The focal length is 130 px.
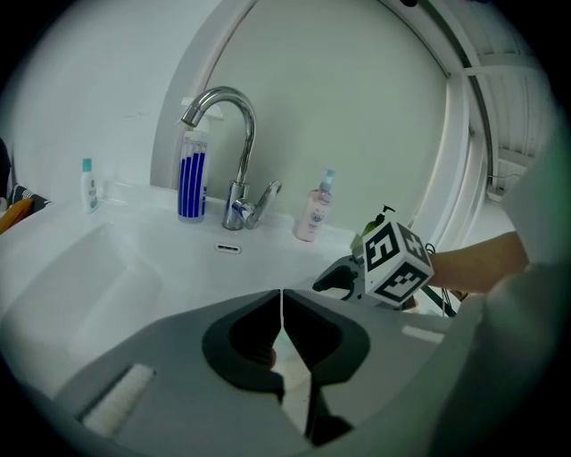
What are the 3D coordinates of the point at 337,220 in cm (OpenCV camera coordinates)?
(27.4, -2.2, 62.9)

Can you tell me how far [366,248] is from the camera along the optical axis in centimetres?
17.4

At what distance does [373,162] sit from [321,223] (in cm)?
46.3

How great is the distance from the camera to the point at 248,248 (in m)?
0.28

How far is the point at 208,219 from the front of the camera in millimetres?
293

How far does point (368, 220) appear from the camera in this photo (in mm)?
661

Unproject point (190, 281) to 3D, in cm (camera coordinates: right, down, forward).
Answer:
(-18.0, 11.1, 22.5)

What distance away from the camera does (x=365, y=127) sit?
1.454 feet

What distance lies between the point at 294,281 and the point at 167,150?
0.52m

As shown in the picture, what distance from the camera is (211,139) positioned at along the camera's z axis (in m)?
0.21

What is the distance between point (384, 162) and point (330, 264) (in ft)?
1.91

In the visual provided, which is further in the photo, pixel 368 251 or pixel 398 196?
pixel 398 196

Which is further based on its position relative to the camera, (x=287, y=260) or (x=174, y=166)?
(x=174, y=166)

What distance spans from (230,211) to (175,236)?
0.415 feet

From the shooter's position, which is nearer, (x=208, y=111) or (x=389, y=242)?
(x=389, y=242)

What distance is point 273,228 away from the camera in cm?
36.0

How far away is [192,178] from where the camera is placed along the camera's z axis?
219 mm
